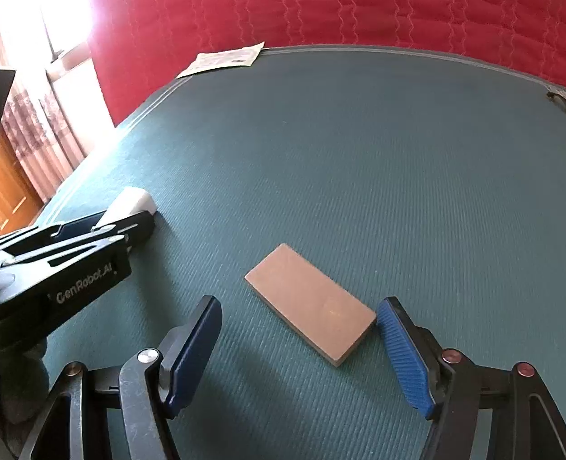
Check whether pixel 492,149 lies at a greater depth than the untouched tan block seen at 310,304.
Yes.
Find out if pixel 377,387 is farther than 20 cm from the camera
No.
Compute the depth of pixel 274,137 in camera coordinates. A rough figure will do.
23 cm.
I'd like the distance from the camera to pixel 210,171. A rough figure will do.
21 cm.
